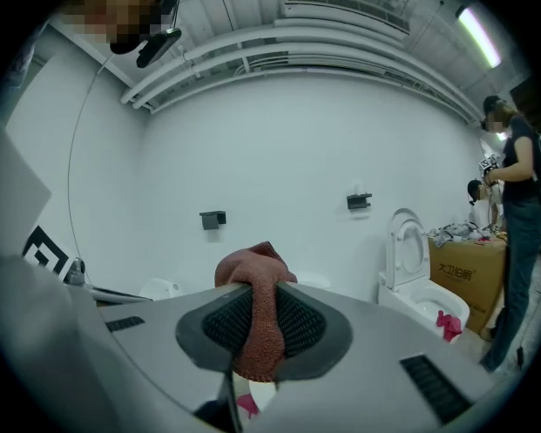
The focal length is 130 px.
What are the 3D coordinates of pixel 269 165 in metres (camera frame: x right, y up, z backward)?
(-0.007, 0.401, -1.000)

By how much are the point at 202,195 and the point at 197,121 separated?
818 mm

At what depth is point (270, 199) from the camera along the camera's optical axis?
0.998 m

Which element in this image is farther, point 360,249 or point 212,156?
point 212,156

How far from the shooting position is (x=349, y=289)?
91.6 centimetres

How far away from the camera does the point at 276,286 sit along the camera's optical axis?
0.319 ft

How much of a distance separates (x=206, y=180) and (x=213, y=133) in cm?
46.7

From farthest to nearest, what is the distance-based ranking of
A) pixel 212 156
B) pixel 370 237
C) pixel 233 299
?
pixel 212 156
pixel 370 237
pixel 233 299

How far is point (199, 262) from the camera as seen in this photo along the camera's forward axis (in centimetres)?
103.9

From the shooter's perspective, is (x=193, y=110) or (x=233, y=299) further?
(x=193, y=110)

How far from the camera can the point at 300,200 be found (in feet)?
3.205

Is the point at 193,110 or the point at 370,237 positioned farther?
the point at 193,110

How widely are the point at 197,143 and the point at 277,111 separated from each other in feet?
2.641

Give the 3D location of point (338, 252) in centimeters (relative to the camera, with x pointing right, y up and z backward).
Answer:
(53.1, -28.0, -94.0)

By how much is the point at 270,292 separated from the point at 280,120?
127.7 cm

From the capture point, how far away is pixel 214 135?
3.443 feet

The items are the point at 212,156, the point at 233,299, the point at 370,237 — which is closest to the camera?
the point at 233,299

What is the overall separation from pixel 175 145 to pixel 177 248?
1.056 meters

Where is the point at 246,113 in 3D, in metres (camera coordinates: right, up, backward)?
(-0.226, 0.958, -1.026)

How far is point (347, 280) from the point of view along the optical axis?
923 mm

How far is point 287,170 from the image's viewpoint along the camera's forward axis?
0.988 meters

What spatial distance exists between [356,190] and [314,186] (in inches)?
13.24

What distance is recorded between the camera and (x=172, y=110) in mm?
1115
